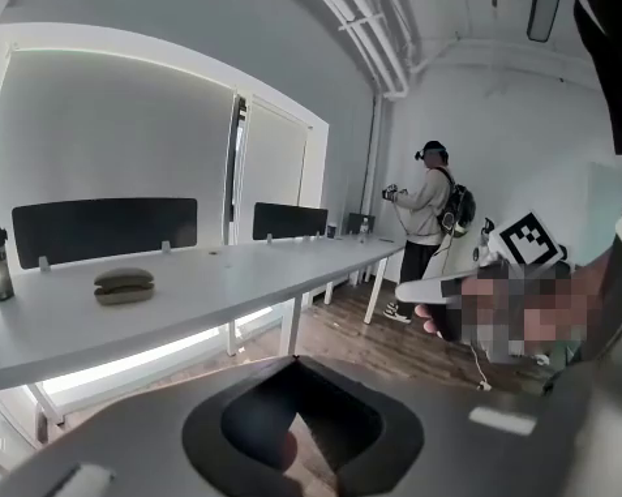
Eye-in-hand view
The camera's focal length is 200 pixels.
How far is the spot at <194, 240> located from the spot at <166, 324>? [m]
0.65 m
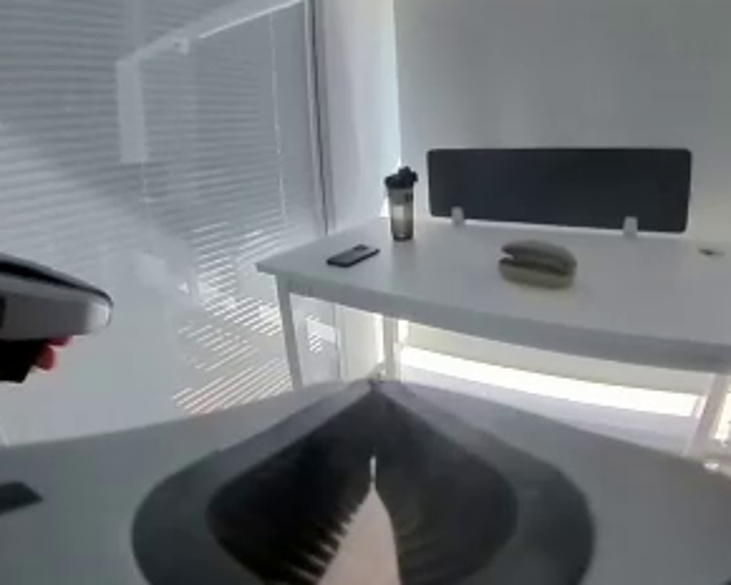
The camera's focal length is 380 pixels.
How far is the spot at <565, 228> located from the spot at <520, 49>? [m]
0.64 m
